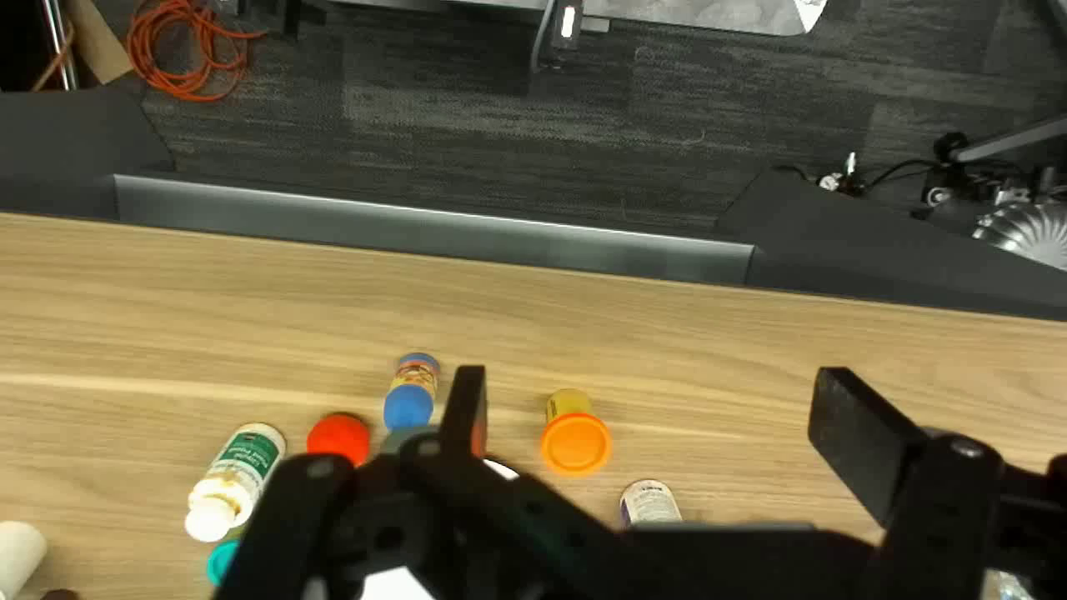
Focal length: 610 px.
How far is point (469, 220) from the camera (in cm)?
119.8
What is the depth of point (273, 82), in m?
1.290
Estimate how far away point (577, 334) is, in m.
0.475
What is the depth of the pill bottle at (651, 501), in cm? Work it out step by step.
Physical size ≈ 4.7 cm
Edges: (620, 505), (674, 499)
Size in the image = √((674 − 620)² + (505 − 499)²) = 54 px
Distance from the camera = focal length × physical size / size in the image = 610 × 4.7 / 54 = 53.1 cm
